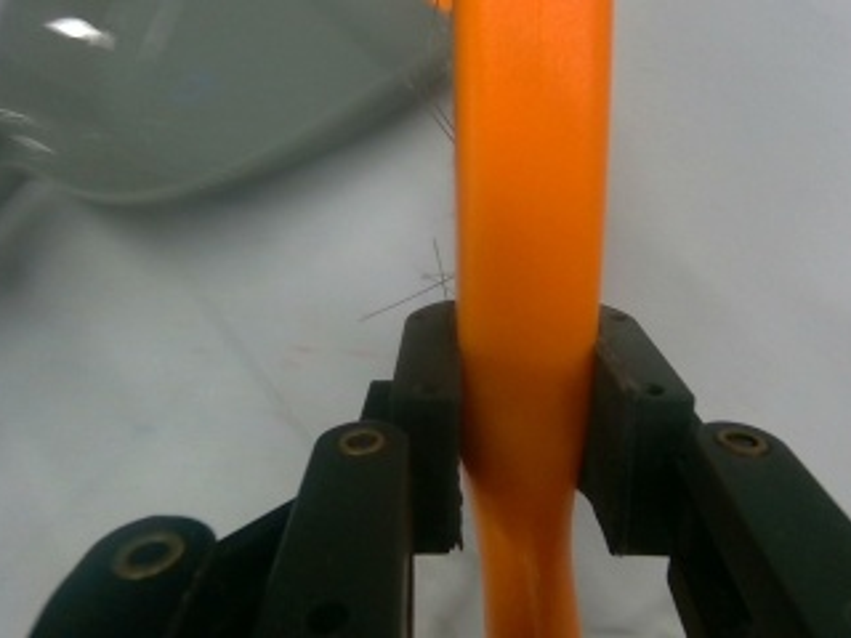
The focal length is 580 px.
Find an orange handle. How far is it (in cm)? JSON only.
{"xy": [533, 43], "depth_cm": 7.9}
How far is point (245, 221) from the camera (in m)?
0.199
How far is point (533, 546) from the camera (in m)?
0.095
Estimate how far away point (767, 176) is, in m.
0.151
